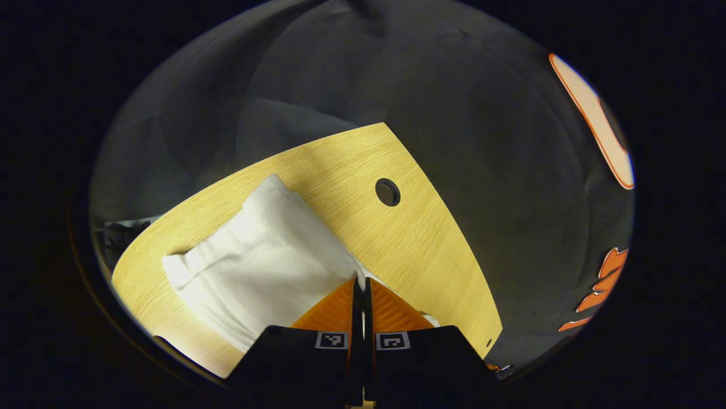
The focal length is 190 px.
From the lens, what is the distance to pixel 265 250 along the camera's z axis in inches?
6.34

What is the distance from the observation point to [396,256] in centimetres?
28.1

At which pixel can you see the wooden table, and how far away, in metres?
(397,238), 0.294 metres

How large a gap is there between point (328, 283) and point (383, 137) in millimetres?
339

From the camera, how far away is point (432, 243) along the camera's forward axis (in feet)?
1.109

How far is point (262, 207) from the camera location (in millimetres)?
171

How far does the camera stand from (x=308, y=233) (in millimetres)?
187

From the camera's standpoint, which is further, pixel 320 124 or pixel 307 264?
pixel 320 124

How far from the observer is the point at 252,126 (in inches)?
13.31

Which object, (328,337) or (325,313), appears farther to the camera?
(325,313)

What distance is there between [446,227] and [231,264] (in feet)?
1.326

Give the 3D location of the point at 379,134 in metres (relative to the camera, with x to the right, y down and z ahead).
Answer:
(0.037, -0.185, 0.365)

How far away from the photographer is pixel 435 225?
0.361 meters

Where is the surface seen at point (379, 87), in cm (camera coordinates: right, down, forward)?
(3.3, -26.9, 27.8)

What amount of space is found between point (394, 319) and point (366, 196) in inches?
8.90

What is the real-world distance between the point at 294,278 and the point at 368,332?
11.2 centimetres

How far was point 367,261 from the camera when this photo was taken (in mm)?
250

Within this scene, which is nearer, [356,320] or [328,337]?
[328,337]
